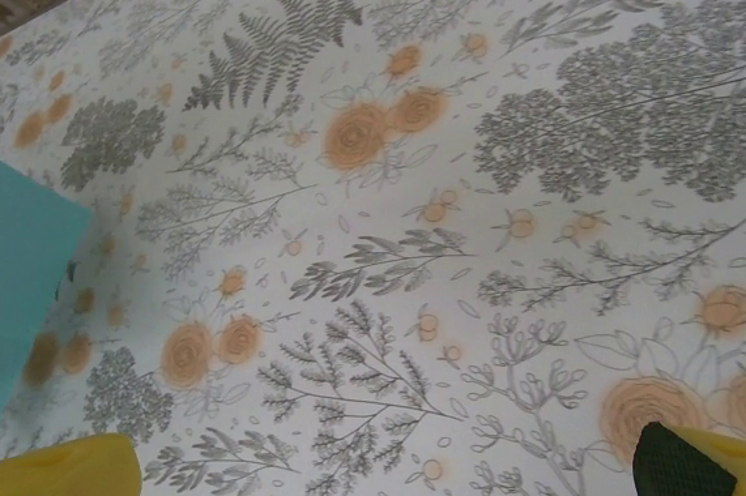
10 cm forward along the gripper axis — would that still leave it short of the teal paper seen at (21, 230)? -> Yes.
Would the gripper have to move left or right to meet the teal paper? -> Left.
